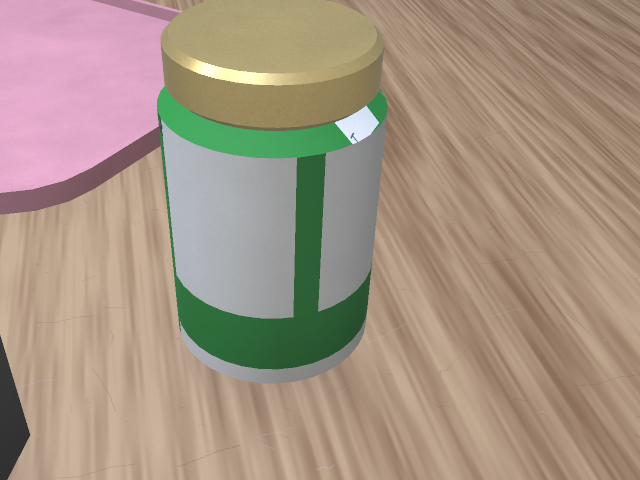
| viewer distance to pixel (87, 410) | 22.7 centimeters |
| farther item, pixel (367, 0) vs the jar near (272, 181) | pixel (367, 0) |
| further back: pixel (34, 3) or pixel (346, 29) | pixel (34, 3) |
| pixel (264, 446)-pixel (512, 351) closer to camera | pixel (264, 446) |
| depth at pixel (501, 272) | 28.7 centimeters |
